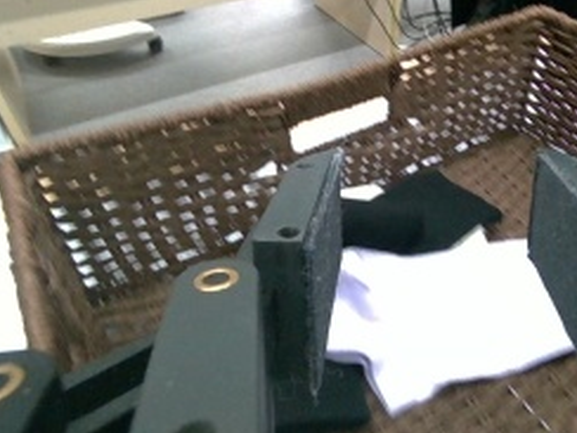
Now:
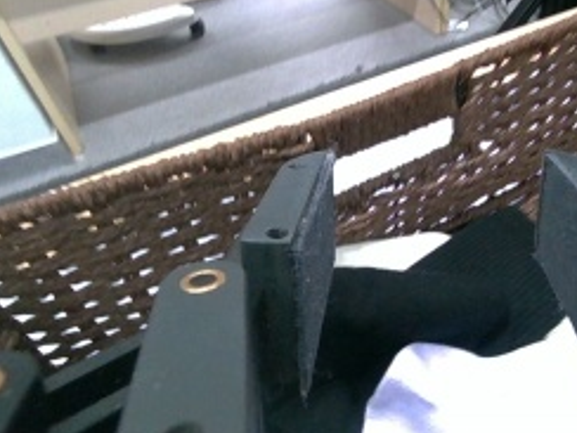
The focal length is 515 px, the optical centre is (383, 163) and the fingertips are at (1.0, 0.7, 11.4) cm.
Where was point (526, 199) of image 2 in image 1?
[445, 168]
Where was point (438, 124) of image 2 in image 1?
[375, 101]
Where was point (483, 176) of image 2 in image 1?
[411, 147]
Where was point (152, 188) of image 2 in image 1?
[168, 131]
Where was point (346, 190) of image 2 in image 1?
[309, 150]
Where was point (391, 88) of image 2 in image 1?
[341, 72]
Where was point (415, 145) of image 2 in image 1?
[359, 117]
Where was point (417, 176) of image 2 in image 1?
[359, 141]
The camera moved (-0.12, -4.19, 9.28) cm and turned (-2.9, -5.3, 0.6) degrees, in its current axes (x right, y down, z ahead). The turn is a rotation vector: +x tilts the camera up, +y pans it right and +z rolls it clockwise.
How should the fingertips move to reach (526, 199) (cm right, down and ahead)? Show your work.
Match in image 1: (445, 168)
Lens distortion: small
Without the rotation = (445, 168) rotated by (2.9, 5.3, -0.6) degrees = (494, 141)
Shift in y = 141 - 199 = -58 px
Pixels from centre = 141 - 163 = -22 px
Depth = (focal length * move down - pixels from centre * move ahead) / shift = (515 * (-4.19) - (-22) * 9.28) / (-58) = (-2157.85 - (-204.16)) / (-58) = -1953.69 / (-58) = 33.7 cm
Right of the camera = (x - centre x) * depth / focal length = (526 - 383) * 33.7 / 515 = 9.4 cm
Down from the camera = (y - centre y) * depth / focal length = (199 - 163) * 33.7 / 515 = 2.4 cm
Offset = (right, down, depth) - fingertips = (9.4, 2.4, 33.7) - (1.0, 0.7, 11.4) = (8.4, 1.7, 22.3) cm
Between the fingers? no
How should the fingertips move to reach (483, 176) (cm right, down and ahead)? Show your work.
Match in image 1: (411, 147)
Lens distortion: small
Without the rotation = (411, 147) rotated by (2.9, 5.3, -0.6) degrees = (459, 120)
Shift in y = 120 - 176 = -56 px
Pixels from centre = 120 - 163 = -43 px
Depth = (focal length * move down - pixels from centre * move ahead) / shift = (515 * (-4.19) - (-43) * 9.28) / (-56) = (-2157.85 - (-399.04)) / (-56) = -1758.81 / (-56) = 31.4 cm
Right of the camera = (x - centre x) * depth / focal length = (483 - 383) * 31.4 / 515 = 6.1 cm
Down from the camera = (y - centre y) * depth / focal length = (176 - 163) * 31.4 / 515 = 0.8 cm
Offset = (right, down, depth) - fingertips = (6.1, 0.8, 31.4) - (1.0, 0.7, 11.4) = (5.1, 0.1, 20.0) cm
Between the fingers? no
